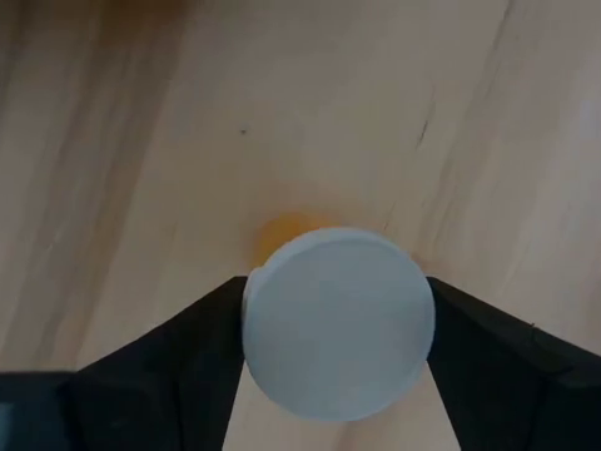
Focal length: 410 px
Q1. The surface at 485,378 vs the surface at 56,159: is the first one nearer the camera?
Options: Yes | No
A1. Yes

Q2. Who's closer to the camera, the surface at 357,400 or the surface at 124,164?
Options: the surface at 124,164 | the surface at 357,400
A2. the surface at 357,400

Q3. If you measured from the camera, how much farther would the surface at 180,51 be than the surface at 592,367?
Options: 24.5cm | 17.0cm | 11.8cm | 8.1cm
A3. 8.1cm

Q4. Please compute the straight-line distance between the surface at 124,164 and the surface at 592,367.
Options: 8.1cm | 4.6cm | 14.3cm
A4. 14.3cm

